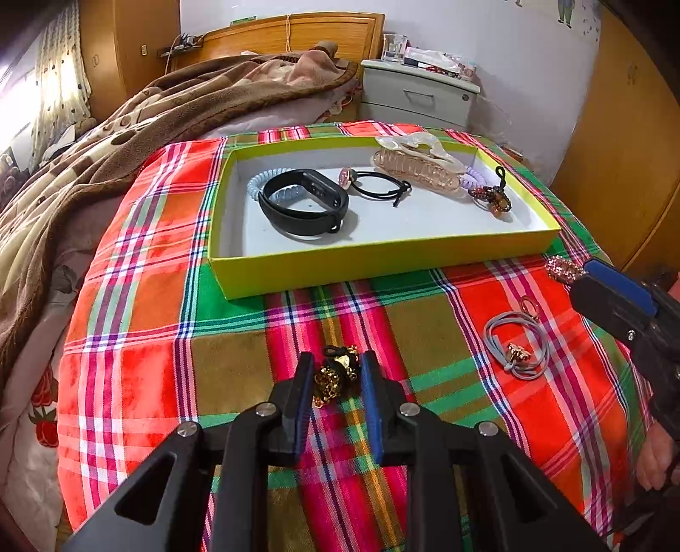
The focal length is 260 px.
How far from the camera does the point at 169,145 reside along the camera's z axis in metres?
0.27

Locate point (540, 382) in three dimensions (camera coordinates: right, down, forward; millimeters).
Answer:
(130, 58, 122)

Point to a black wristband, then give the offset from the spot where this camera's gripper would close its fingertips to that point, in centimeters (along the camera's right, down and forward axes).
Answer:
(304,204), offset (-2.5, -10.5, 7.0)

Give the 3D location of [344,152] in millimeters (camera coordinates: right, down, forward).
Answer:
(8, -138, 233)

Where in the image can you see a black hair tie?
(378,187)

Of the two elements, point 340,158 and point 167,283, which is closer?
point 167,283

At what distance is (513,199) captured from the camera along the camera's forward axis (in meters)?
0.22

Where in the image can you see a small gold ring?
(529, 306)

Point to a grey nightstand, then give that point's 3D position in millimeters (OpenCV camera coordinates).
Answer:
(419, 95), at (276, -654, 656)

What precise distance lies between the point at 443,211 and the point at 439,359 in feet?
0.45

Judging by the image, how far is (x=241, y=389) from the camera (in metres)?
0.12

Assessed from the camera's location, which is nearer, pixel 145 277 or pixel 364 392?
pixel 364 392

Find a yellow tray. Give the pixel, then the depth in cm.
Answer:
(374, 258), 14.3 cm

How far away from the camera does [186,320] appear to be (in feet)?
0.44

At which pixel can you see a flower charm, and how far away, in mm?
[517, 350], 124 mm

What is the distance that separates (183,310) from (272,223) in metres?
0.09

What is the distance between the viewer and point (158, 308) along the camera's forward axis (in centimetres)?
13.8

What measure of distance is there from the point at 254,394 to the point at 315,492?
0.06 m

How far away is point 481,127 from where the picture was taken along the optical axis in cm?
83.0

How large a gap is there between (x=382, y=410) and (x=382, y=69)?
952mm

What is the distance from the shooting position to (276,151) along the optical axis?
0.22 metres

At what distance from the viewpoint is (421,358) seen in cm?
13.2
